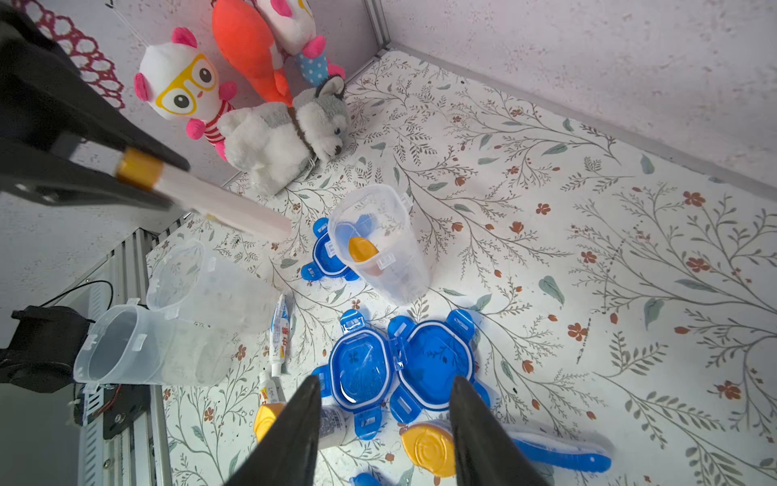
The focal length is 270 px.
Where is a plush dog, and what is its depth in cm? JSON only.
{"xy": [276, 135], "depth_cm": 46.5}
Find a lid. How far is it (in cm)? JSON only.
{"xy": [427, 441], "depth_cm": 17.9}
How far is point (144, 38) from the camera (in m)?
0.468
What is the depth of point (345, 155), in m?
0.525
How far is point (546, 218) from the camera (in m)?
0.343
